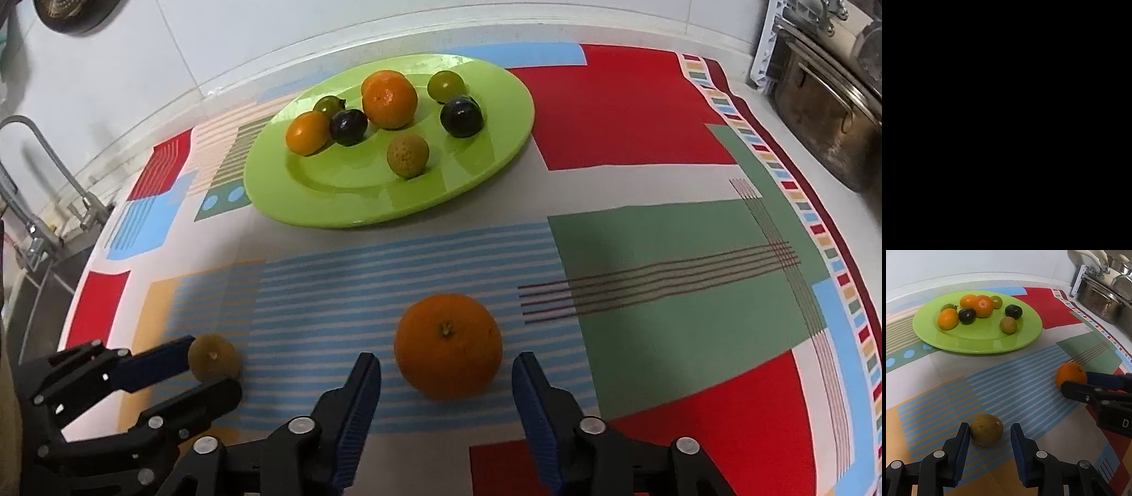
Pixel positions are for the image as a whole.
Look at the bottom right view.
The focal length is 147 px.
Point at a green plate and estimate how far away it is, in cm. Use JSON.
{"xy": [980, 340], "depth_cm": 19.3}
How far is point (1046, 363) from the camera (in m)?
0.191
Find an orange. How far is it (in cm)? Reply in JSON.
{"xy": [1071, 375], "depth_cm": 14.5}
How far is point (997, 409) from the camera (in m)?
0.146
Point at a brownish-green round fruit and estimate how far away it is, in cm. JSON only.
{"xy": [986, 430], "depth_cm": 10.9}
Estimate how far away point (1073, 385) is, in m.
0.129
